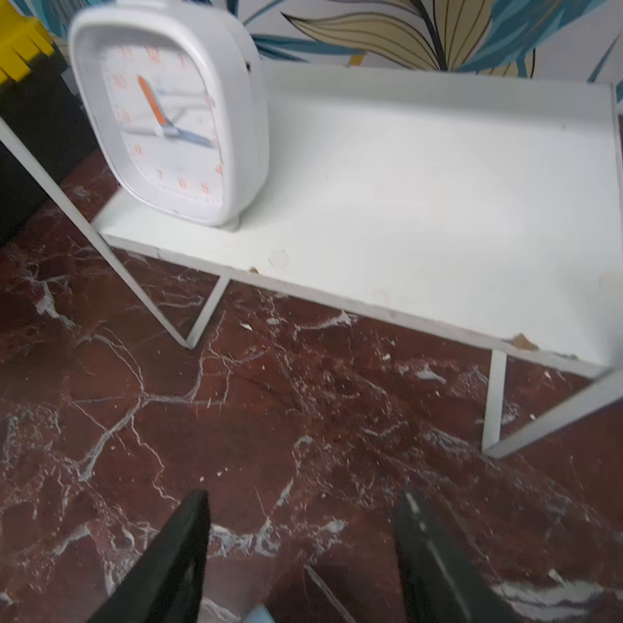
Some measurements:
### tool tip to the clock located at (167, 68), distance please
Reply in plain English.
The straight-line distance between the gripper tips and the clock is 6.9 inches.

